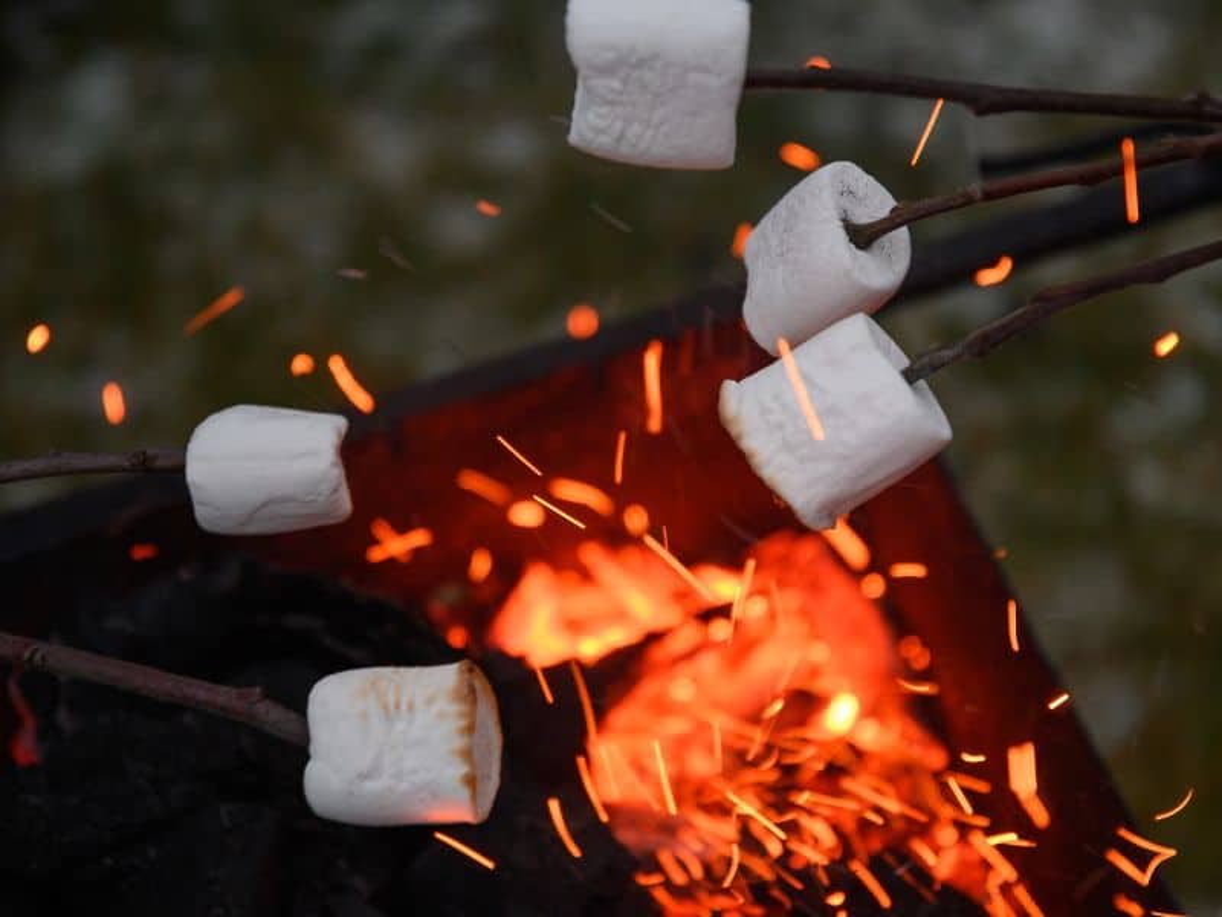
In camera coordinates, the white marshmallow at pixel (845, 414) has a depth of 32 cm.
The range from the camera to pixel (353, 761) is 34 cm.
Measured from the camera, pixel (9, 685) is 42 cm away.
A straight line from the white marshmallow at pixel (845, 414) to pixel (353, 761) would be 9 cm long.
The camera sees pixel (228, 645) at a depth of 43 cm.
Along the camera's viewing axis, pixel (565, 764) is 42 cm out.
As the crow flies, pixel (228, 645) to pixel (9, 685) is 4 cm.
